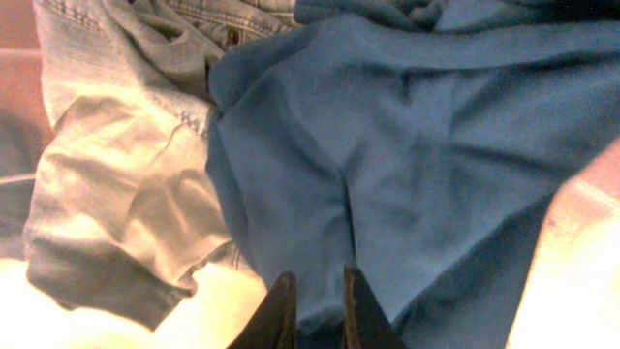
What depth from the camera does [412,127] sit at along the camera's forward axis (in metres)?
0.187

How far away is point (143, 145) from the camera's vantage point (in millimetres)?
230

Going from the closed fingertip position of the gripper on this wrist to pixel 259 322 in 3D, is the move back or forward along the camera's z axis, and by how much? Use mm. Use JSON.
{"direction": "back", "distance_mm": 32}

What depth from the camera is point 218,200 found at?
20.4cm

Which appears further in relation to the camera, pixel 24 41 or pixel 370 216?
pixel 24 41

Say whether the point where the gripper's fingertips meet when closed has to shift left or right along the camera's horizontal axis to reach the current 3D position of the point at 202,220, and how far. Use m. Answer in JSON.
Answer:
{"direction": "left", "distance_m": 0.069}

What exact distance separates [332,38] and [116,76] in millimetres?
147

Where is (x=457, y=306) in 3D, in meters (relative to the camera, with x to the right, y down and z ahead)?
(0.095, 0.084, 0.197)

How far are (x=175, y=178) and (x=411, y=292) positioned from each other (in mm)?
172

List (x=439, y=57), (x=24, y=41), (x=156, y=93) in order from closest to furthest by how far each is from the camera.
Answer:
(x=439, y=57)
(x=156, y=93)
(x=24, y=41)

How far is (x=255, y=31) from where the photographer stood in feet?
0.659

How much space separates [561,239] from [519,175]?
0.070m

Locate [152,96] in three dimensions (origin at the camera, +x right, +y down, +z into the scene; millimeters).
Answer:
(-104, -52, 210)

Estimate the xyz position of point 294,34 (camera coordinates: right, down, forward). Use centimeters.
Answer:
(-0.8, -8.2, 18.6)

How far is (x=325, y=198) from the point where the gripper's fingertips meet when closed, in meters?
0.102

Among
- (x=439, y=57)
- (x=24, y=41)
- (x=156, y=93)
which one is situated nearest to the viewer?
(x=439, y=57)

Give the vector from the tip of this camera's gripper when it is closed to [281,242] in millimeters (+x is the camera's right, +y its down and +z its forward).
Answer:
(-16, 8, 101)

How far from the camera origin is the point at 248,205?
0.650 ft

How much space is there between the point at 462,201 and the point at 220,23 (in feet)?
0.617

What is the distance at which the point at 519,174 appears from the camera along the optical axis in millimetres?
185

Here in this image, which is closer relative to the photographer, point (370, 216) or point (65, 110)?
point (370, 216)

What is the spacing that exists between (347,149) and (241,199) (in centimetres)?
7.3

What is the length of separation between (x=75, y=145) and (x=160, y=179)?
0.071 meters

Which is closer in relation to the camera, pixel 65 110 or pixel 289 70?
pixel 289 70

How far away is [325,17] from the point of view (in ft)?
0.614

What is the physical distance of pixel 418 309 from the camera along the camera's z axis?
20.3 centimetres

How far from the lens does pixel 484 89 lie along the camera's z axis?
17.8 centimetres
